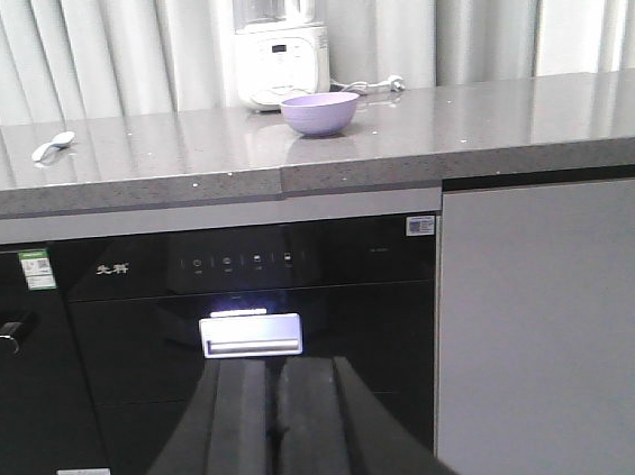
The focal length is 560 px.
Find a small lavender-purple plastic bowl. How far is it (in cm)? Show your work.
Position in the image: (316, 115)
Endpoints: (282, 113), (353, 113)
Apparent size = 353 - 282 = 71 px
True size ≈ 11.7 cm
Depth = focal length * true size / apparent size = 560 * 11.7 / 71 = 92.3 cm
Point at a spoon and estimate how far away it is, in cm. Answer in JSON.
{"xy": [62, 140], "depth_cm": 107.7}
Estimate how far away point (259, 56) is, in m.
1.17
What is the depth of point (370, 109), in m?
1.15
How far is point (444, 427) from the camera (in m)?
0.96
